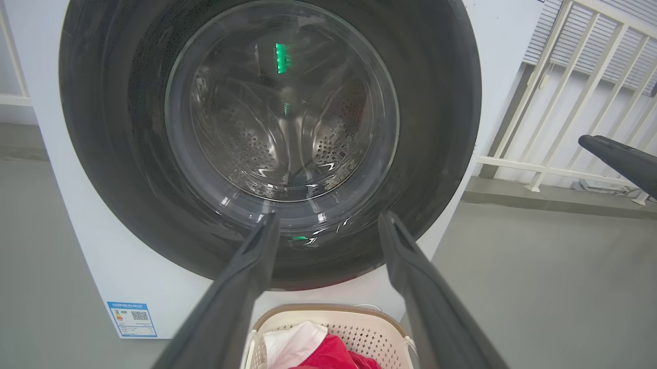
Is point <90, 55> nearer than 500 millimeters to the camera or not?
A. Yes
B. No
A
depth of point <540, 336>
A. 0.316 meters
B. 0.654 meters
B
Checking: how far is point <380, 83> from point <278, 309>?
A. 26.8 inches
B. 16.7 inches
B
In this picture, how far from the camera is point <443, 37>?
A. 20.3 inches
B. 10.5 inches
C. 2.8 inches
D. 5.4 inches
B
